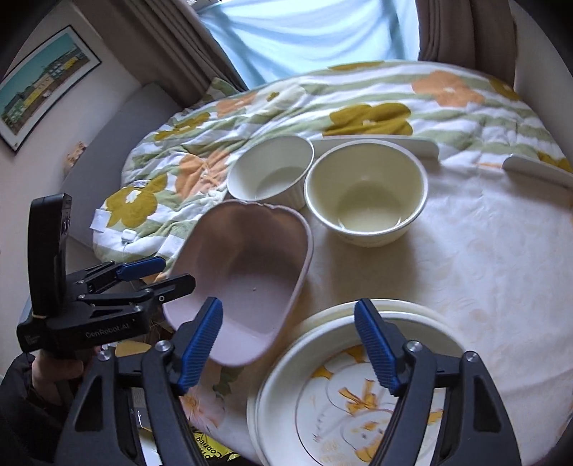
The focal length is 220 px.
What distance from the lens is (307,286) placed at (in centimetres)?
21.6

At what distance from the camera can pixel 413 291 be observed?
0.172 meters

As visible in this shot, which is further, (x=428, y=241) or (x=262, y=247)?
(x=262, y=247)

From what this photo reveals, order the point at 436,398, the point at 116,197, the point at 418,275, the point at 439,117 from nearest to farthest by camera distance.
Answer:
1. the point at 436,398
2. the point at 418,275
3. the point at 439,117
4. the point at 116,197

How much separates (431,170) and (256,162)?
0.226m

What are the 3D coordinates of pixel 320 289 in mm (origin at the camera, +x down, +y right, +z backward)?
(44, 33, -209)

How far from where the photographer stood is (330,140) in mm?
251

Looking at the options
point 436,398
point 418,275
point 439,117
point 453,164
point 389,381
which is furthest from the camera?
point 439,117

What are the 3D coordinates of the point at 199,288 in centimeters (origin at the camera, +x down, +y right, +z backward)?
(5.3, -10.7, -25.0)

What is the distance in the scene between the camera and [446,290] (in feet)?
0.521

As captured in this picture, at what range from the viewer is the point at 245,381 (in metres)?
0.192

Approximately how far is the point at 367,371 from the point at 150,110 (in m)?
1.478

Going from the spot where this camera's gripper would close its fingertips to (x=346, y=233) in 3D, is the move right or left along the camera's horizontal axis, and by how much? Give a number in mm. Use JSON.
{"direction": "right", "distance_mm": 45}

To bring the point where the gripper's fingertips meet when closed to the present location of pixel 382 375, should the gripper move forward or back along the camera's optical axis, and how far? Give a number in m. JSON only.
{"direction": "back", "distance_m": 0.059}

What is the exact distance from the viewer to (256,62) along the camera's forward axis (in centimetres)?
99.3

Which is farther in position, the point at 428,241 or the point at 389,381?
the point at 428,241

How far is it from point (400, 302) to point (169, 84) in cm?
162.1

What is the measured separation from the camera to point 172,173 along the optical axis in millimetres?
712

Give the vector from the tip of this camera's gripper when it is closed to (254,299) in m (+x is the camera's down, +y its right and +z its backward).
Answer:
(0.023, -0.037, -0.103)

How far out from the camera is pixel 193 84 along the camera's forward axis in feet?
3.407

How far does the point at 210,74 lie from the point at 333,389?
1.534 m

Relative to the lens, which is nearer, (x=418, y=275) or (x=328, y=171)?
(x=418, y=275)

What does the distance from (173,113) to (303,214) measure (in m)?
1.363

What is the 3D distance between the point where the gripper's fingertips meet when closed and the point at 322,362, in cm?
6.9

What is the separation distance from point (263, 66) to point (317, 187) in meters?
1.323

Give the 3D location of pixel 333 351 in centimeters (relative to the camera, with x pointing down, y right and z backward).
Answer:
(8.3, 3.6, -15.5)

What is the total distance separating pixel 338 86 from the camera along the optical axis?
2.218 feet
